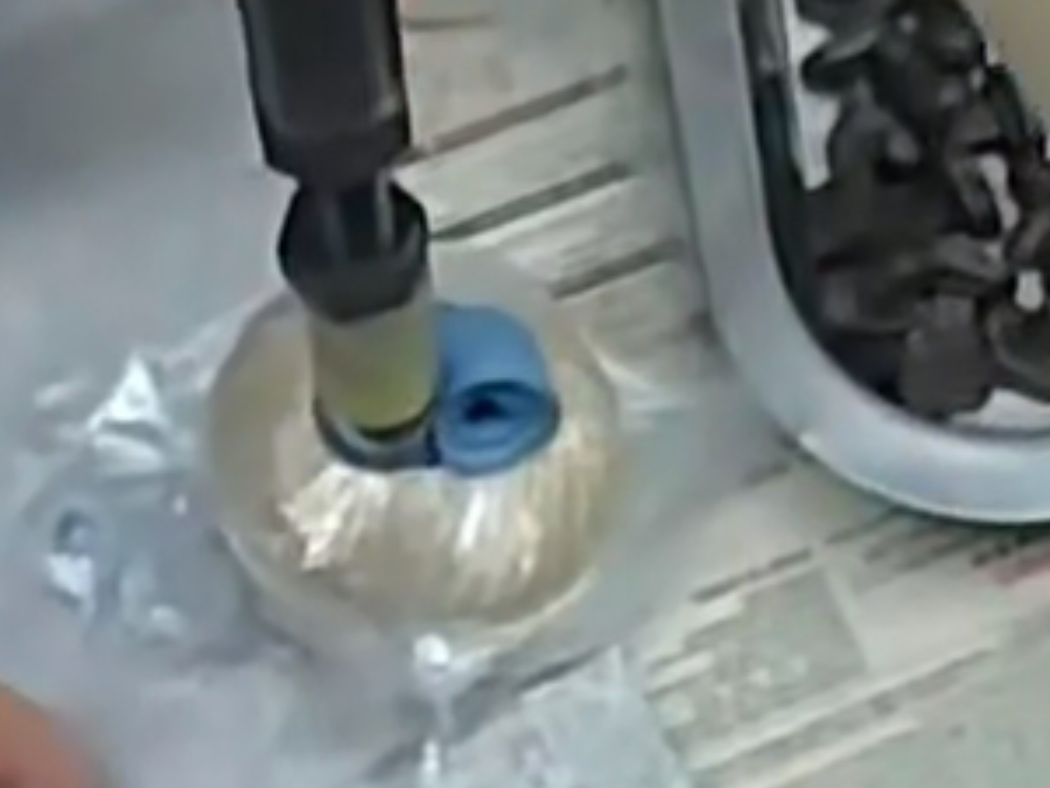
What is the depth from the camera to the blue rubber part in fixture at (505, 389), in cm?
32.3
